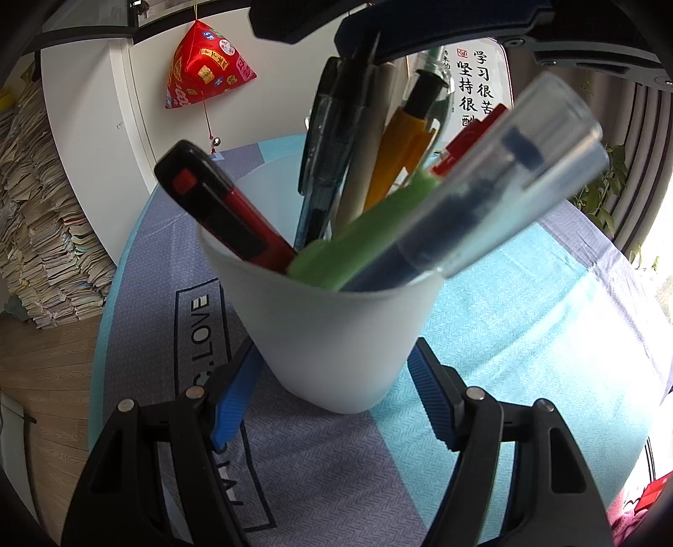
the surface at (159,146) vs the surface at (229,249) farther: The surface at (159,146).
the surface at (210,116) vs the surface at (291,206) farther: The surface at (210,116).
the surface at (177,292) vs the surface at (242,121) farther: The surface at (242,121).
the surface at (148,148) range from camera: 44.7 cm.
